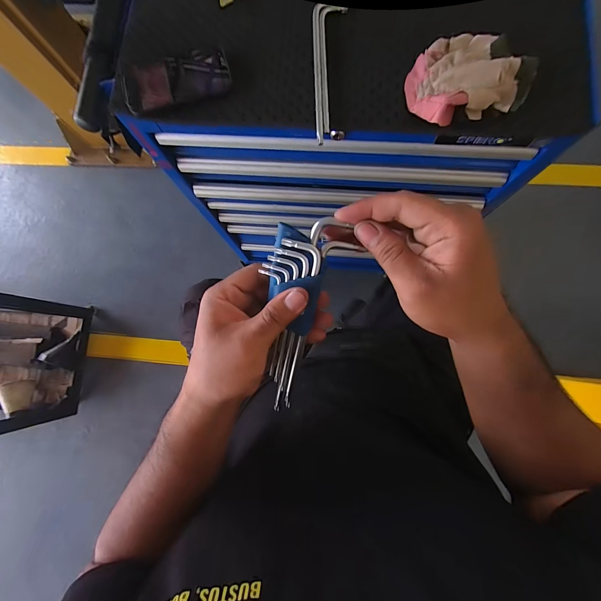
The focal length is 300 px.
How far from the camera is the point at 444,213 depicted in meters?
0.187

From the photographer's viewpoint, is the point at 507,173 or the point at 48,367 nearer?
the point at 507,173

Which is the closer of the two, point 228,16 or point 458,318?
point 458,318

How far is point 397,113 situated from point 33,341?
1.632m

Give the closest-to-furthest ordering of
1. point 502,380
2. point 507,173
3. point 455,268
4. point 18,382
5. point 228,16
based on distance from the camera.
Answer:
point 455,268 < point 502,380 < point 228,16 < point 507,173 < point 18,382

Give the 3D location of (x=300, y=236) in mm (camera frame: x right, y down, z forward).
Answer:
(0, -49, 231)

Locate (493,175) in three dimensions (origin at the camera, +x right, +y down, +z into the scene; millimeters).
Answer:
(346, -225, 542)

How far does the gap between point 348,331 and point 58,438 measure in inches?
61.99

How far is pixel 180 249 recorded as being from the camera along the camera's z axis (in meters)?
1.687

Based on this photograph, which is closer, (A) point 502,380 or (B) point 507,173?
(A) point 502,380

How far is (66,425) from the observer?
134.8 cm

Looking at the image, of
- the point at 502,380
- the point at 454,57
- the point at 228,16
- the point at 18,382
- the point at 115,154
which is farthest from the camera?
the point at 115,154

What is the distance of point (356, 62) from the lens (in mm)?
439

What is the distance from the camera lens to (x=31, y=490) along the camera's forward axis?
1.447 meters

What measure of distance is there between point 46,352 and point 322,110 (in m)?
1.441

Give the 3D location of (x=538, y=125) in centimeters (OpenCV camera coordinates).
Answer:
(32.1, -23.7, 40.7)

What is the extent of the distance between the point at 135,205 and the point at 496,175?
1.603m

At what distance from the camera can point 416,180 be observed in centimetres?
61.3

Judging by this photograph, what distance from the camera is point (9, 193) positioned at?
1.684m

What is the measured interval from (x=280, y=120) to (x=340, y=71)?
113mm

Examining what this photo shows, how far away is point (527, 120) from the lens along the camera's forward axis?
0.408m

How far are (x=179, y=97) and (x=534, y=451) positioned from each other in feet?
1.940

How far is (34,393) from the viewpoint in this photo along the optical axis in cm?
129.1
